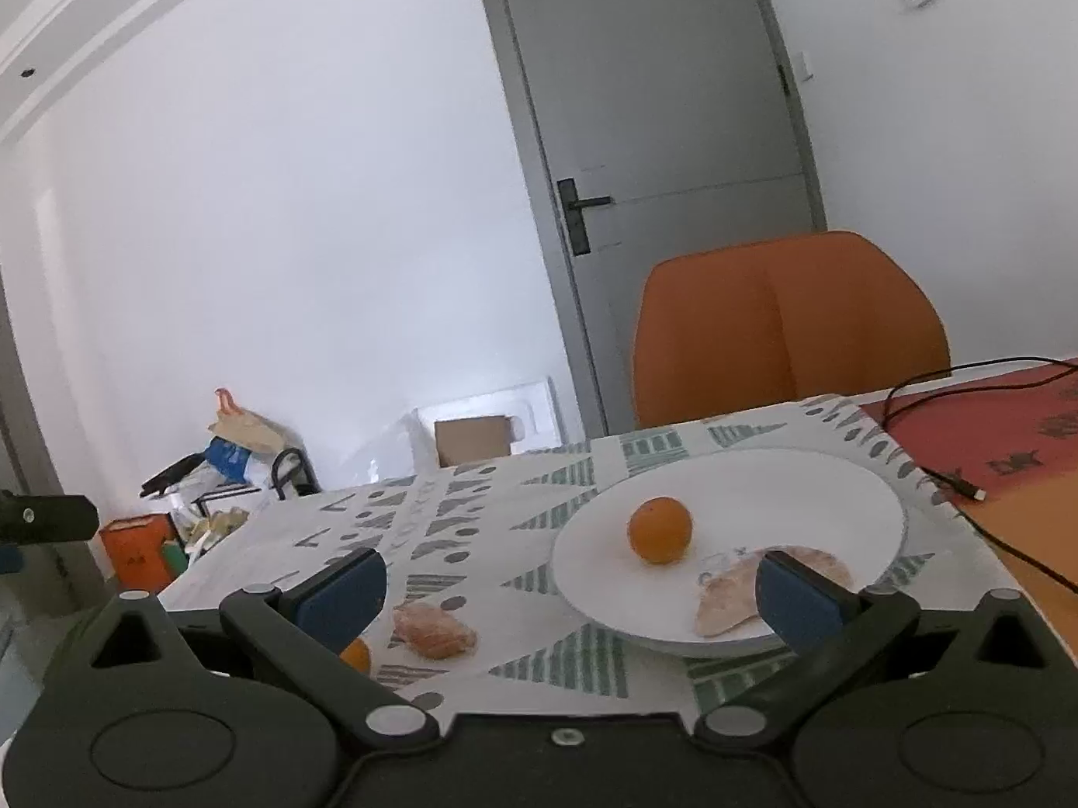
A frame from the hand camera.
Query: The gripper's maximum opening is 0.07 metres. Is the small orange fruit at x=660, y=527 too wide to go between the fingers? True or false?
Result: false
Query: i want the small orange fruit at x=660, y=527 where the white plate at x=746, y=499 is. how far left/right, up/down and forward/back in camera terms? Use metres.
Result: right by 0.065 metres / up by 0.011 metres / forward by 0.035 metres
